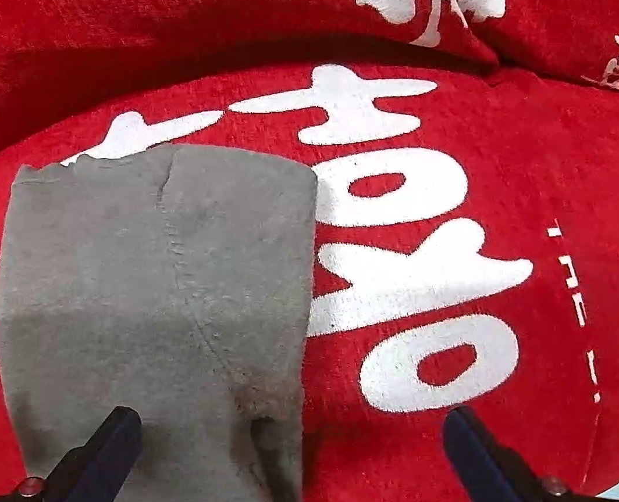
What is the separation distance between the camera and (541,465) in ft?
0.641

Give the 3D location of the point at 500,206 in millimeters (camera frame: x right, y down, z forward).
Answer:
(149, -39, 253)

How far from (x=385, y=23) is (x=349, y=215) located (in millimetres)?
168

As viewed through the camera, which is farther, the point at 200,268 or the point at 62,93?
the point at 62,93

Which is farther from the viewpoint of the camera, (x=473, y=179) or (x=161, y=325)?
(x=473, y=179)

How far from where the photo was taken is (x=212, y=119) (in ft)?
0.900

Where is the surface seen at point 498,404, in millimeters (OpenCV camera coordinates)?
(133, 101, 206)

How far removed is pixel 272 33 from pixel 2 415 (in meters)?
0.404

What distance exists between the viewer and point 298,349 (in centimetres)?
16.4

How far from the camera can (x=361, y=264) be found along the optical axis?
0.763 feet

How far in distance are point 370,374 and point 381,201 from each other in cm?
11.8

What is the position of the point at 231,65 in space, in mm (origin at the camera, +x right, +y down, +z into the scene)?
(-67, -171, 290)

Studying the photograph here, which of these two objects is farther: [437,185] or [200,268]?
[437,185]

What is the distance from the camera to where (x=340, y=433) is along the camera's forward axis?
0.203 metres

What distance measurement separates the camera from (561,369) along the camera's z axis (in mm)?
217

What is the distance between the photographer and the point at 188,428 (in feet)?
0.491

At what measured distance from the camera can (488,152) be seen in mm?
270

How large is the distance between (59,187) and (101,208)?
2.06 inches

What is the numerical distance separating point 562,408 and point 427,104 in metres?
0.272

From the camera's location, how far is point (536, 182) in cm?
26.8

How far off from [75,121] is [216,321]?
11.05 inches
